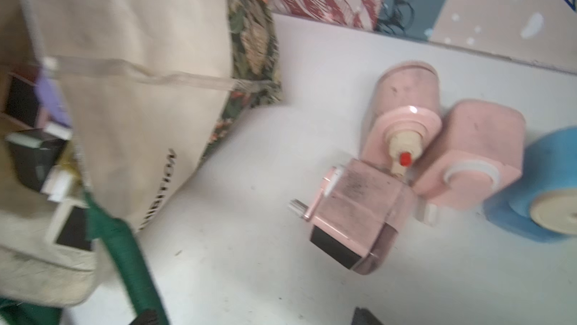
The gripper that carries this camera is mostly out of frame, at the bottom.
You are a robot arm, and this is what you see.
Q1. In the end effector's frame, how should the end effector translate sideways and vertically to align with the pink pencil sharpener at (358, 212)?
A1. right: 86 mm, down: 23 mm

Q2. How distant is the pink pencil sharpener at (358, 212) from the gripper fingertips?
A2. ~143 mm

